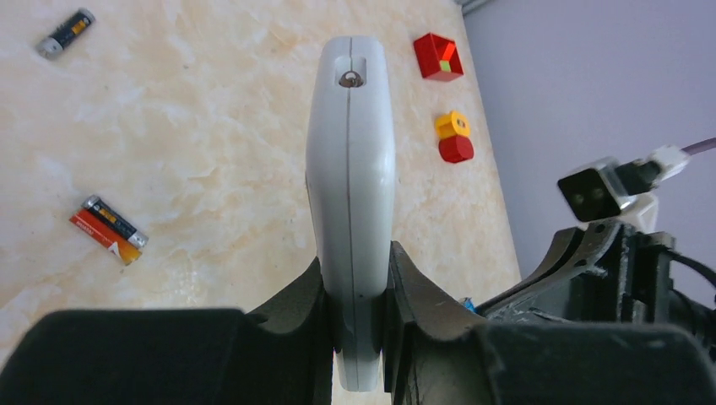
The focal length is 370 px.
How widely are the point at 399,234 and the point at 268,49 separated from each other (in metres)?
0.26

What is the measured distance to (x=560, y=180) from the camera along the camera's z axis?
294 mm

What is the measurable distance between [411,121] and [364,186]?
0.49 metres

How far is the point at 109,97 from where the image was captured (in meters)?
0.24

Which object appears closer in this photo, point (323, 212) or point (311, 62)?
point (323, 212)

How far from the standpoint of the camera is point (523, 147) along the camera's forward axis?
0.80 meters

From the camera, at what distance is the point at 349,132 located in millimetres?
70

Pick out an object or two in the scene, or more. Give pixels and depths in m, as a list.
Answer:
- white remote control (351, 159): 0.068 m
- single battery (66, 32): 0.227 m

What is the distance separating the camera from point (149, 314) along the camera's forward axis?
0.03m

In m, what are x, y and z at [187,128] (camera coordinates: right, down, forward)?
(-0.137, -0.057, 0.281)

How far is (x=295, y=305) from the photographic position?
8.6 centimetres

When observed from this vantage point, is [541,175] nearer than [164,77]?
No

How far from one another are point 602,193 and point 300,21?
0.34 meters

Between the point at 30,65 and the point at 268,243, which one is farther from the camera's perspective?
the point at 268,243

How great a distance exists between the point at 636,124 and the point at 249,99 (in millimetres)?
698

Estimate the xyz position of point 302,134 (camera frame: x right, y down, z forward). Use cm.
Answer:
(-6.2, -6.9, 37.2)

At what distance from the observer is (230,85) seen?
319mm

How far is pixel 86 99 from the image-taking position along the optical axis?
23.4 centimetres
